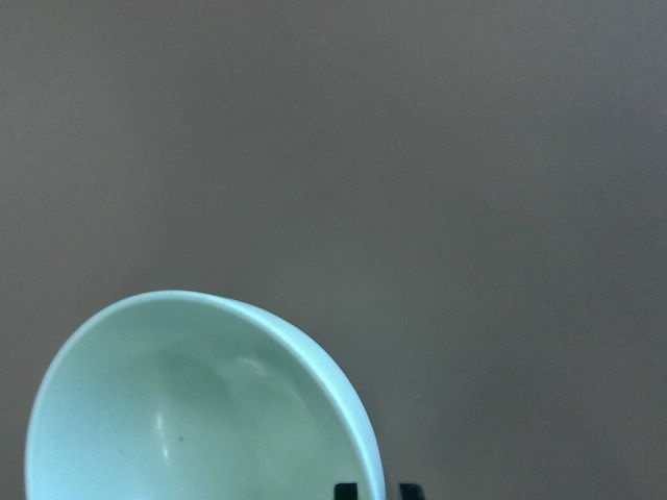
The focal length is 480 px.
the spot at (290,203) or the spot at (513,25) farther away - The spot at (290,203)
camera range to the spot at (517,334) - 6.7 in
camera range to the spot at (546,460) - 6.6 in
